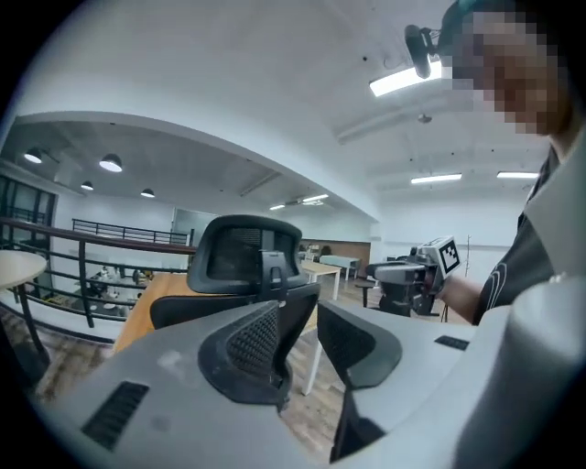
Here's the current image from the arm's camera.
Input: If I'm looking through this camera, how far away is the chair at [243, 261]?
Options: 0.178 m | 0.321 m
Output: 0.321 m
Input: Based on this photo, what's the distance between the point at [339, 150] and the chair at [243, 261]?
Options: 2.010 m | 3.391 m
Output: 3.391 m
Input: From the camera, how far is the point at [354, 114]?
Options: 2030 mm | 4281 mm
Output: 2030 mm
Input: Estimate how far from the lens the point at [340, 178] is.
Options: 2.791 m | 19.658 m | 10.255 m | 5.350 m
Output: 2.791 m
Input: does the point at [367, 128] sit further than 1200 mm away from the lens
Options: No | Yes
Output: Yes
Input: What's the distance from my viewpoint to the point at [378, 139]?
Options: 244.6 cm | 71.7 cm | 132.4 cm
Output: 244.6 cm
